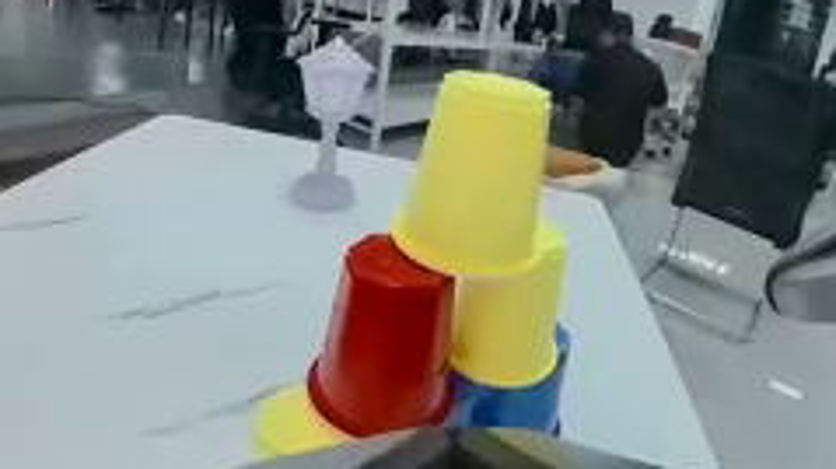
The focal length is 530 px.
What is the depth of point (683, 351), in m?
1.74
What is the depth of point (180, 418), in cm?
29.7
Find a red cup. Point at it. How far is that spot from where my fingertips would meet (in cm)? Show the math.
Where the fingertips would meet: pixel (482, 417), depth ≈ 11.0 cm
Red cup: pixel (379, 376), depth ≈ 21.8 cm
Forward = object depth - fingertip depth = 21.8 - 11.0 = 10.8 cm
Right of the fingertips ≈ -3.7 cm
Down from the fingertips ≈ 3.4 cm
Distance = sqrt(forward^2 + right^2 + down^2) = sqrt(10.8^2 + (-3.7)^2 + 3.4^2) = 11.9 cm
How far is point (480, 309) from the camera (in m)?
0.27
